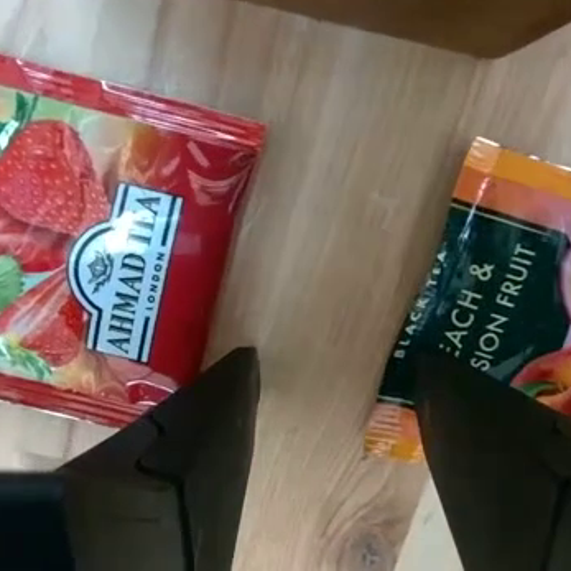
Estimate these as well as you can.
In this wrist-cam shot, is the red strawberry sachet at pixel (28,269) on the left or the right side of the fingers? Answer in JSON.
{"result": "left"}
What vertical jog, in the gripper's own frame, puts the fingertips in line with the red strawberry sachet at pixel (28,269), in centimeters? Answer in JSON. Positive means up.
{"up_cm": 2.7}
